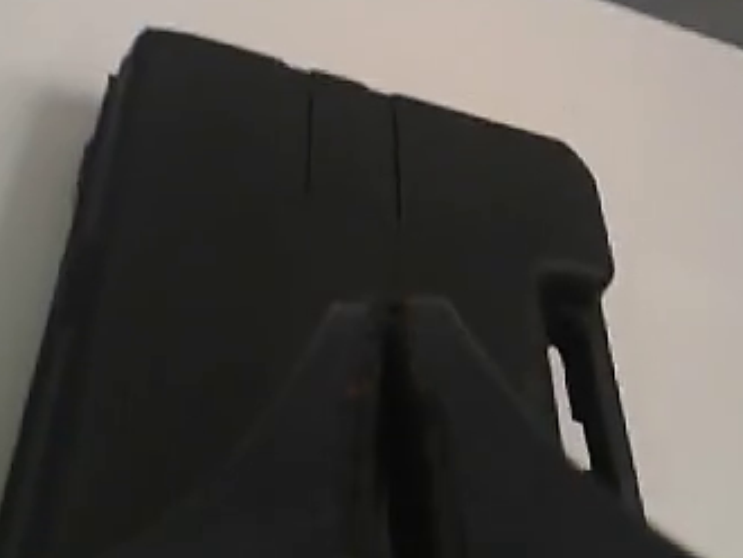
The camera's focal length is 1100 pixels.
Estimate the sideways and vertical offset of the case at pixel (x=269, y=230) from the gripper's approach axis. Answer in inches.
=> You'd move 1.6 inches left and 3.7 inches down.
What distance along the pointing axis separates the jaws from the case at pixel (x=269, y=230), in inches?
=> Approximately 9.7 inches.
